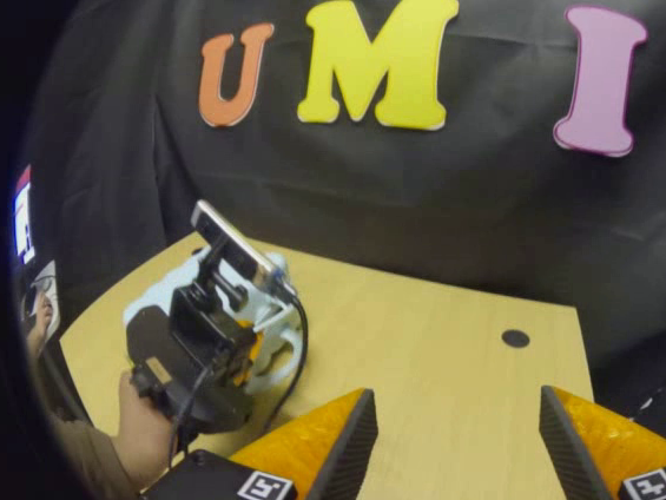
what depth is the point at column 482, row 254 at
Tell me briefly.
About 734 millimetres.
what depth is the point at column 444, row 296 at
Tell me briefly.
About 772 millimetres.
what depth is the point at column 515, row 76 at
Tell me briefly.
About 532 millimetres.
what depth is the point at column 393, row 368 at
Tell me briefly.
About 581 millimetres.
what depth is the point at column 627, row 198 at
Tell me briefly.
About 530 millimetres.
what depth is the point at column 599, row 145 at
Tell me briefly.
About 504 millimetres.
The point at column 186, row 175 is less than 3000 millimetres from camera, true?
Yes
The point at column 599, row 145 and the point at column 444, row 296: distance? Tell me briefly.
Looks like 486 millimetres.
